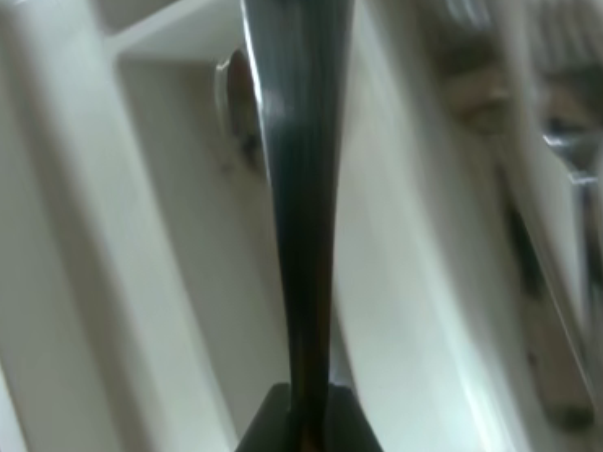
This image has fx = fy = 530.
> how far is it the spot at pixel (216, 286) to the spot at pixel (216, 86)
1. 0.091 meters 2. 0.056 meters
1
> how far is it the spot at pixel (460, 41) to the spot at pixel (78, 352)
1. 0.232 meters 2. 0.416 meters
1
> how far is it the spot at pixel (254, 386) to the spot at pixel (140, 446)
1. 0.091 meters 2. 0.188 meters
1
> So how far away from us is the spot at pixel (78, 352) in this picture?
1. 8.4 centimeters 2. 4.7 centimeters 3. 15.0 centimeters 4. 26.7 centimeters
4
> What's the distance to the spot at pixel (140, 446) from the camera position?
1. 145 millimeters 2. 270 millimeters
2
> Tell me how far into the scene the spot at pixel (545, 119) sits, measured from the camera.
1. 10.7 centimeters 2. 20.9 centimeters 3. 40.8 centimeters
2
